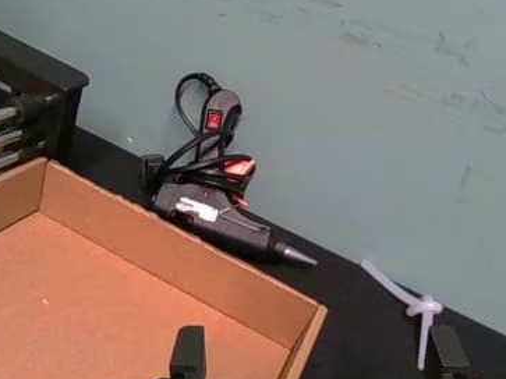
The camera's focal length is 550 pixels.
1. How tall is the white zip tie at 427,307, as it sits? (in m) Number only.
0.02
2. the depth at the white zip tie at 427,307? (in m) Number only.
0.39
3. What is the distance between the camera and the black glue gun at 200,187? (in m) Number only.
0.39
